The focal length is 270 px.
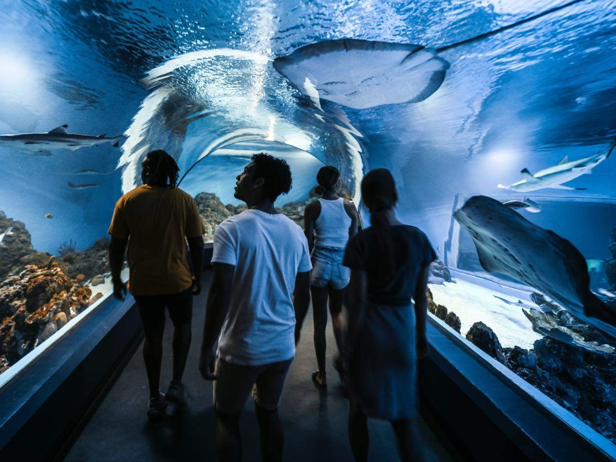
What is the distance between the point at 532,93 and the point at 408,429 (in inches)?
119

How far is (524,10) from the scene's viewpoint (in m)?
2.27

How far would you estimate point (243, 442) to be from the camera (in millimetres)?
1977

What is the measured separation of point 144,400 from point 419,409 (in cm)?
255

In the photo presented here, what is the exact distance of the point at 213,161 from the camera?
41.7ft

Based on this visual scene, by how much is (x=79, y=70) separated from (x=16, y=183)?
205 centimetres

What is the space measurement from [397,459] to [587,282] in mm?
2166

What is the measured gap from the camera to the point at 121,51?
2.93 metres

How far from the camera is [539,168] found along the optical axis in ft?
10.8

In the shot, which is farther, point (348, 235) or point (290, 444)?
point (348, 235)

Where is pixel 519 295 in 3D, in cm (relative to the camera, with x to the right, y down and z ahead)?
(277, 90, 407)

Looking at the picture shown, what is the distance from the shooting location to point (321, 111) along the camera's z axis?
481cm

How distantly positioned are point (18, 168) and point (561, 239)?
6.43m

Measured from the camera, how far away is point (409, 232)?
1506 millimetres

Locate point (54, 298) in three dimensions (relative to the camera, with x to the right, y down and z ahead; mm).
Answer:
(-3985, 1053, 3601)

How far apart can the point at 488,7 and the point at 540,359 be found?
3.15 meters

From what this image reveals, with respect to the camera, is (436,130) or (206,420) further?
(436,130)

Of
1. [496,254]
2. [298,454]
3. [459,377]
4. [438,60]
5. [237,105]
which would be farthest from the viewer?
[237,105]

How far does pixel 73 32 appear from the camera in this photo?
2.56 meters

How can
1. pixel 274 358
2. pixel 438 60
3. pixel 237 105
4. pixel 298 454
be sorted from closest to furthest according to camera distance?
pixel 274 358
pixel 298 454
pixel 438 60
pixel 237 105

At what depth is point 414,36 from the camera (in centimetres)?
265

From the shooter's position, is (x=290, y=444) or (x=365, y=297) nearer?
(x=365, y=297)

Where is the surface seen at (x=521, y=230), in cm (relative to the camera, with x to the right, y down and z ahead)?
(211, 1, 310)
